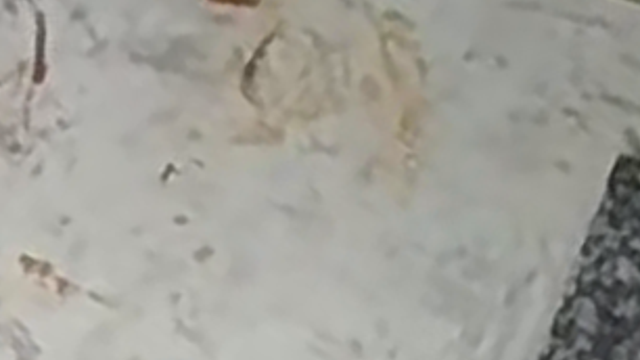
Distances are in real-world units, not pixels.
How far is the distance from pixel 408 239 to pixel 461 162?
0.042 metres

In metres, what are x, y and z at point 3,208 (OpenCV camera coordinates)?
(-0.133, 0.012, 0.699)

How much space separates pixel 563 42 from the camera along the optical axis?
0.710m

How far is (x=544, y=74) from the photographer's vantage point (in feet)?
2.308

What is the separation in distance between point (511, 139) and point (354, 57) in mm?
80

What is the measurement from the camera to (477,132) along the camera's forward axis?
69.3 centimetres

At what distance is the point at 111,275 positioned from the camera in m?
0.681

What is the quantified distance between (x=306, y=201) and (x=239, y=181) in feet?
0.101

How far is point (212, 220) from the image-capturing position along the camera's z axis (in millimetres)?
689

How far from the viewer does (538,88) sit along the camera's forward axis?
700 mm

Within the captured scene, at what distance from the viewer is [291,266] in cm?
67.8

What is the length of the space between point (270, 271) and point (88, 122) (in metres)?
0.106

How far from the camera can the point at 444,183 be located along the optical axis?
0.685m

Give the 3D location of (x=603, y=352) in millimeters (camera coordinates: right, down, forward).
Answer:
(112, 68, 630)

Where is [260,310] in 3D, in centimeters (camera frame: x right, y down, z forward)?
(-2.4, 5.4, 67.1)

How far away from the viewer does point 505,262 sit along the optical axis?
2.187 ft

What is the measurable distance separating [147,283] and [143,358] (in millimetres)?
33

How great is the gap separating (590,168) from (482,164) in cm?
4.6
